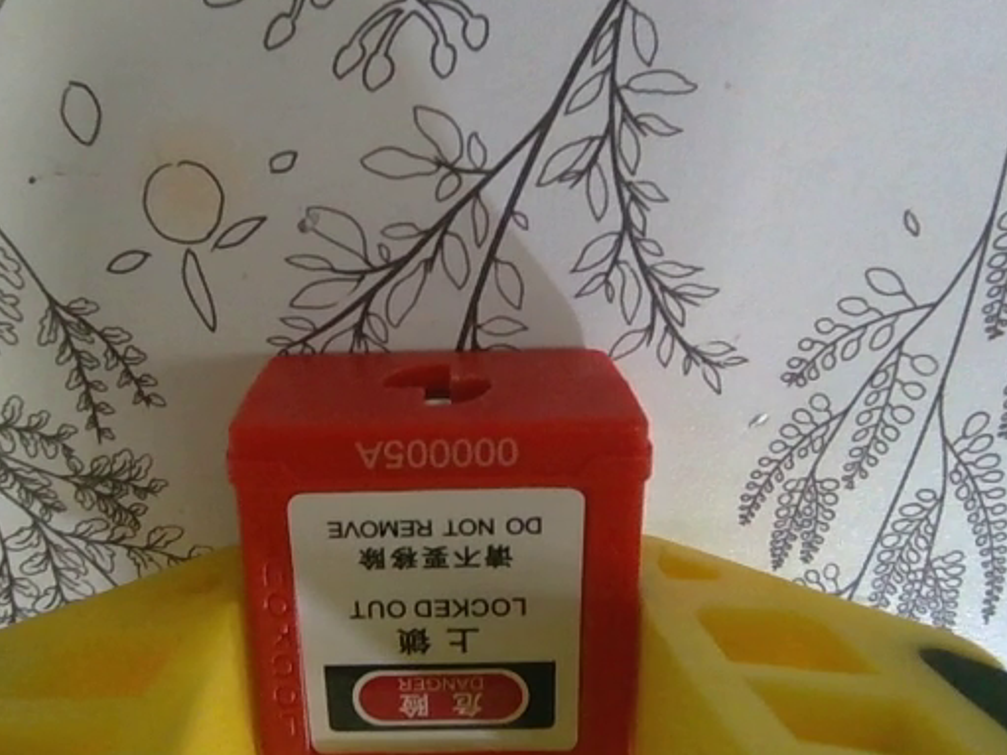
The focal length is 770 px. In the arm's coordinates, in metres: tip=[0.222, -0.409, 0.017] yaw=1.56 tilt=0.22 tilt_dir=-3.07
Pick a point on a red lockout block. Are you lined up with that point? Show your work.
Red lockout block: at (442, 501)
Spot straight below the gripper: (439, 575)
Error right in the picture: about 0.001 m
Error up in the picture: about 0.020 m
Picture right, in the arm's axes = (cos(yaw), sin(yaw)) = (cos(1.56), sin(1.56)) = (0.011, 1.000)
Picture up, in the arm's axes = (-sin(yaw), cos(yaw)) = (-1.000, 0.011)
Move = error right * picture right + error up * picture up = 0.001 * (0.011, 1.000) + 0.020 * (-1.000, 0.011) = (-0.020, 0.001) m
Goal = tip + move = (0.222, -0.409) + (-0.020, 0.001) = (0.202, -0.408) m
Distance to move = sqrt((-0.020)^2 + 0.001^2) = 0.02002 m
Lined up (within 0.02 m)? 0.02002 >= 0.02, so no
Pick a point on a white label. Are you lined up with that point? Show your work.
White label: at (438, 598)
Spot straight below the gripper: (439, 575)
Error right in the picture: about 0.001 m
Error up in the picture: about 0.010 m (measured in the arm's xy plane; from this camera angle, the point appears below the landing spot)
Picture right, in the arm's axes = (cos(yaw), sin(yaw)) = (cos(1.56), sin(1.56)) = (0.011, 1.000)
Picture up, in the arm's axes = (-sin(yaw), cos(yaw)) = (-1.000, 0.011)
Move = error right * picture right + error up * picture up = 0.001 * (0.011, 1.000) + 0.010 * (-1.000, 0.011) = (-0.010, 0.001) m
Goal = tip + move = (0.222, -0.409) + (-0.010, 0.001) = (0.212, -0.408) m
Distance to move = sqrt((-0.010)^2 + 0.001^2) = 0.010 m
Lined up (within 0.02 m)? 0.010 < 0.02, so yes
